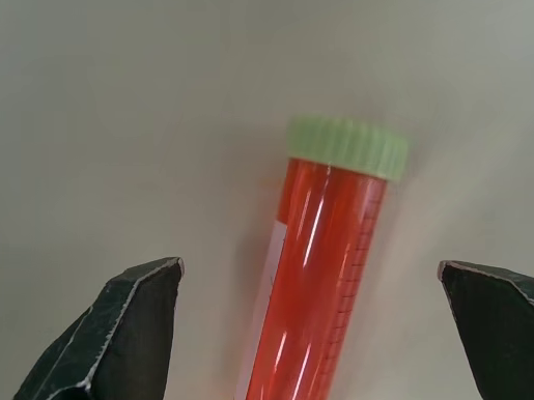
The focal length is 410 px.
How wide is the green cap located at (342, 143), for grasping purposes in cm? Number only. 1.3
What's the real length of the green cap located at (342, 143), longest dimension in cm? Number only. 3.5
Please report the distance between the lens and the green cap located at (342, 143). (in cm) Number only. 11.0
